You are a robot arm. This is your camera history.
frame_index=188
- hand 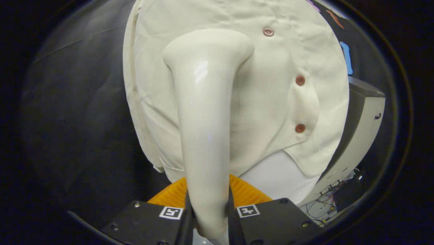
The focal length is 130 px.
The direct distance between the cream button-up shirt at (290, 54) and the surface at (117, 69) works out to 0.377 meters.
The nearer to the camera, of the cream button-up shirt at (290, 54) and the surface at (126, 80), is the cream button-up shirt at (290, 54).
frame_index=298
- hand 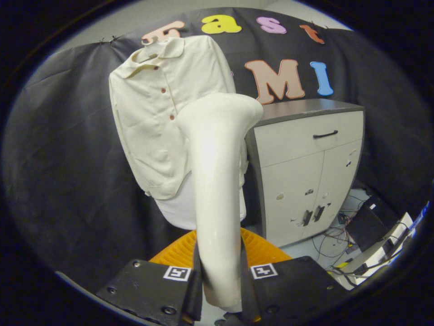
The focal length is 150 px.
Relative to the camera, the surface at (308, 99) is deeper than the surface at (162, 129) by 0.289 meters.
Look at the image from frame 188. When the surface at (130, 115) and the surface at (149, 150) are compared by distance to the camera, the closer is the surface at (149, 150).
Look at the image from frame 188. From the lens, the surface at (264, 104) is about 0.152 meters away.
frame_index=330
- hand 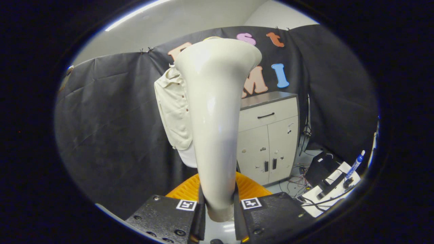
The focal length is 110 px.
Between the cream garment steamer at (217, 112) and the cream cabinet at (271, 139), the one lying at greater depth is the cream cabinet.
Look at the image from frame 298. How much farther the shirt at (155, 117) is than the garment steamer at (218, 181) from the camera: 0.302 meters.
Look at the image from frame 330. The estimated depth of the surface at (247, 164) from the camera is 0.784 meters.
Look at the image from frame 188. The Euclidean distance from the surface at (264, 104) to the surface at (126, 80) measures 0.209 meters.
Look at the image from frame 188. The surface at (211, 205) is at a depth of 0.086 meters.
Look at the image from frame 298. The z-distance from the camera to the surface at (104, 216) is 0.454 meters.
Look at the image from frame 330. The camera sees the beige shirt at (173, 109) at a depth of 0.678 meters.
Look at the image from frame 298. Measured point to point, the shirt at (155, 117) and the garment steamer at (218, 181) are 0.396 meters apart.
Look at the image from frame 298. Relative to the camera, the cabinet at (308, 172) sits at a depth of 0.464 meters.
